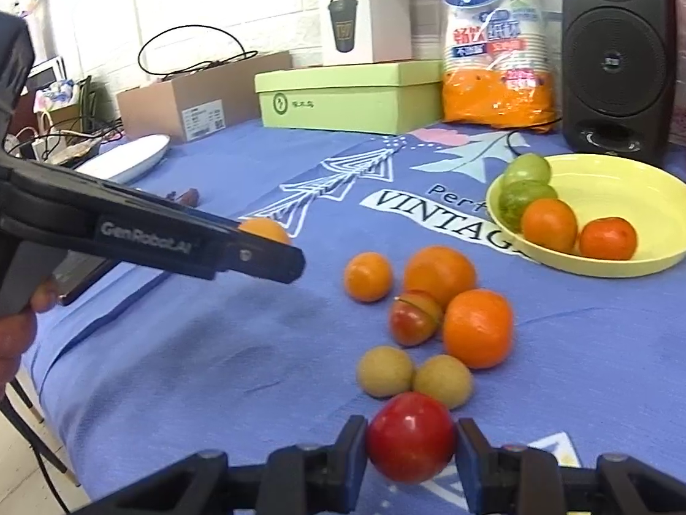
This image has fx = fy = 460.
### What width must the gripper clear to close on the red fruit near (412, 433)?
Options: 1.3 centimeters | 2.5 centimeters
2.5 centimeters

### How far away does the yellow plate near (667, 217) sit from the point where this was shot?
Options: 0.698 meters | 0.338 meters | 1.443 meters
0.338 meters

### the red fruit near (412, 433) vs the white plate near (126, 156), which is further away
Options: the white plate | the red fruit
the white plate

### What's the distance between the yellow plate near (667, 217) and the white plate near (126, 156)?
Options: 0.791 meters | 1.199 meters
0.791 meters

